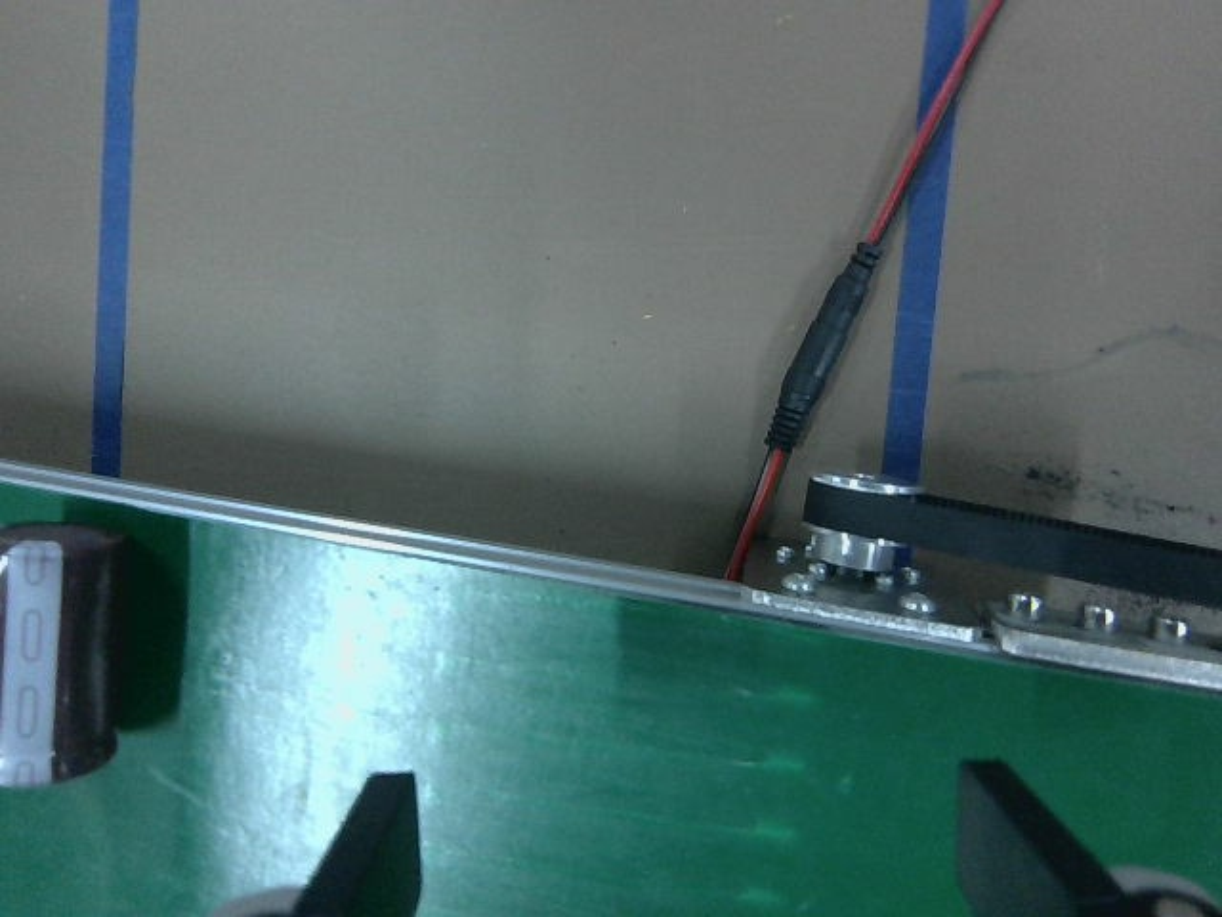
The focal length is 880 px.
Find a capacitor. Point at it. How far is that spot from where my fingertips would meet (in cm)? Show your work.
Where the fingertips would meet: at (682, 784), depth ~ 16.0 cm
Capacitor: at (48, 660), depth ~ 19.5 cm
Forward = object depth - fingertip depth = 19.5 - 16.0 = 3.5 cm
Right of the fingertips ~ -13.9 cm
Down from the fingertips ~ -1.4 cm
Straight-line distance = sqrt(forward**2 + right**2 + down**2) = sqrt(3.5**2 + (-13.9)**2 + (-1.4)**2) = 14.4 cm
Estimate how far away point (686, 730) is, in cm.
19.1
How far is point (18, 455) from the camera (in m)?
0.285
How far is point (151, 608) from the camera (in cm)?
21.1
